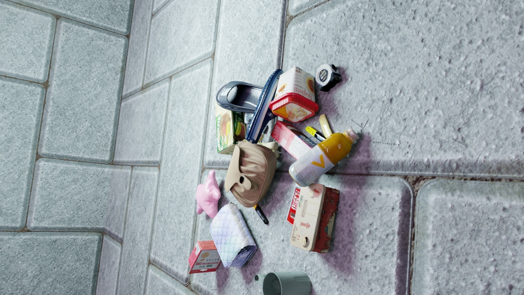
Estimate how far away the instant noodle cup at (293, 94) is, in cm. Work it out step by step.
Edges: (293, 66), (293, 122)
Real span ≈ 15.9 cm
Span in pixels = 122 − 66 = 56 px
Focal length ≈ 380 px
Distance = focal length × real span / span in pixels = 380 × 15.9 / 56 = 107.9 cm
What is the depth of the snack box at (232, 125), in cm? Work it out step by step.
Edges: (216, 102), (219, 153)
Real span ≈ 19.1 cm
Span in pixels = √((219 − 216)² + (153 − 102)²) = 51 px
Distance = focal length × real span / span in pixels = 380 × 19.1 / 51 = 142.3 cm
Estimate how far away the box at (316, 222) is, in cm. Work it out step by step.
Edges: (317, 183), (305, 250)
Real span ≈ 17.4 cm
Span in pixels = √((317 − 305)² + (250 − 183)²) = 68 px
Distance = focal length × real span / span in pixels = 380 × 17.4 / 68 = 97.2 cm
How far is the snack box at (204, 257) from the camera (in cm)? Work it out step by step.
Edges: (204, 240), (204, 272)
Real span ≈ 11.5 cm
Span in pixels = 272 − 240 = 32 px
Distance = focal length × real span / span in pixels = 380 × 11.5 / 32 = 136.6 cm
